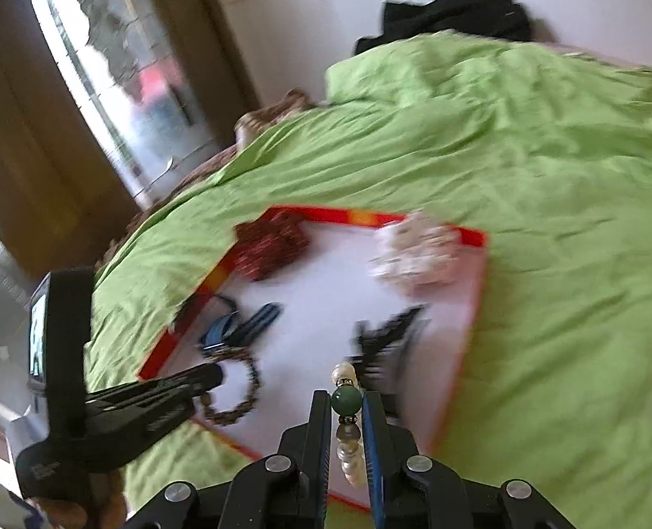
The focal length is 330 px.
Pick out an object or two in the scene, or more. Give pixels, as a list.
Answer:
- pearl bracelet (350, 427)

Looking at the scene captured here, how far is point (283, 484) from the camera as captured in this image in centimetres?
6.8

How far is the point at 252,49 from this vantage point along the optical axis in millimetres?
1023

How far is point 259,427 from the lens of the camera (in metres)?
0.23

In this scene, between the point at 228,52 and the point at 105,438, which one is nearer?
the point at 105,438

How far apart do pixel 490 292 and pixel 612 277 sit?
0.14 meters

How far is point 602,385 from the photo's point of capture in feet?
0.56

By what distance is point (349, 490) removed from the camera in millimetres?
178

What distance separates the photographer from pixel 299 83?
1092mm

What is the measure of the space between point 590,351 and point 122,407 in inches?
13.20

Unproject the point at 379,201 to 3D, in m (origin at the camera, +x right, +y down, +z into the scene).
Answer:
(0.069, -0.083, 0.415)

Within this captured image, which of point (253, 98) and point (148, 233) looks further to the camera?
point (253, 98)

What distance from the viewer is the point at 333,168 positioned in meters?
0.50

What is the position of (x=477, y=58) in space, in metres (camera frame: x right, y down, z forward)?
(0.263, -0.390, 0.459)

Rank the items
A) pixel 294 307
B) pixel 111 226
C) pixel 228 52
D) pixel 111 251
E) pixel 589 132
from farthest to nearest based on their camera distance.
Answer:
pixel 228 52 > pixel 111 226 > pixel 111 251 > pixel 589 132 > pixel 294 307

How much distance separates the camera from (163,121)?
91.4 centimetres

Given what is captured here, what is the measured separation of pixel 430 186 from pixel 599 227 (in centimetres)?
23.2

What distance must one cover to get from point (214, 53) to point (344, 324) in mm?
1140
